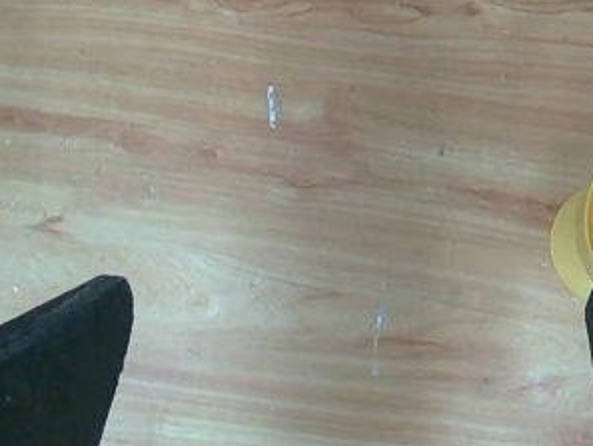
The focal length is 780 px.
- What distance is point column 148, row 277 from the camera at in millimeters? Digits only.
= 491
- How distant is point column 506, row 233 from point column 168, row 71 in millimeters? Digits only.
= 232
- What's the camera depth reading for point column 118, row 129 in millimeters? Digits only.
= 503
- Give me the depth of point column 276, row 347. Measure in millimeters. Digits only.
= 471
- How far off is point column 302, row 301 from point column 454, row 381 in millimeters? Digits only.
= 101
- how far is point column 118, row 129 from point column 148, row 277 in real life
Measure in millimeters. Digits only.
= 95
